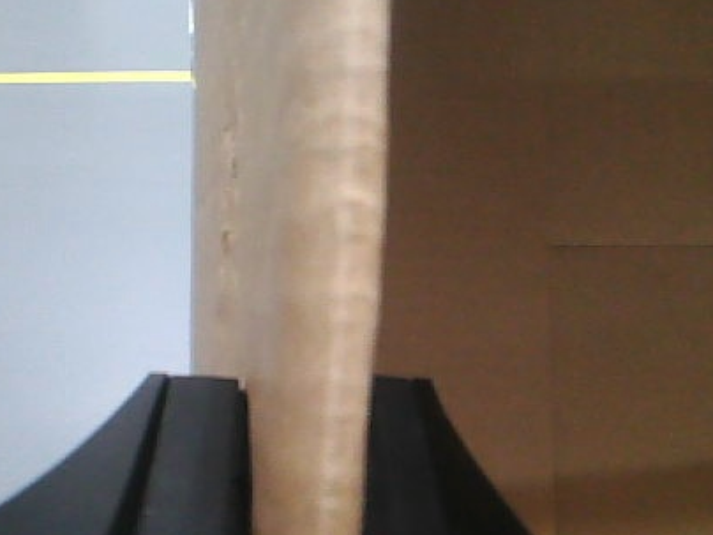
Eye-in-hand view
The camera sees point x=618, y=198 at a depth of 35.7 centimetres.
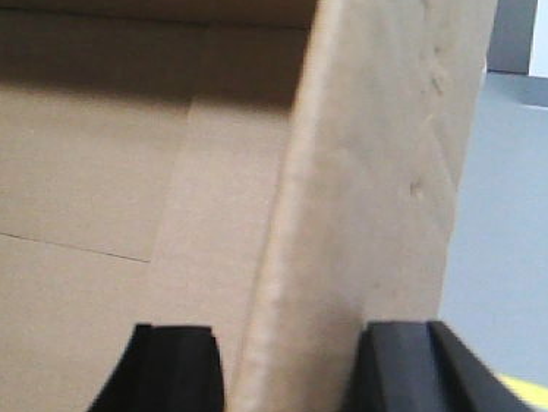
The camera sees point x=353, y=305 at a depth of 11.4 centimetres.
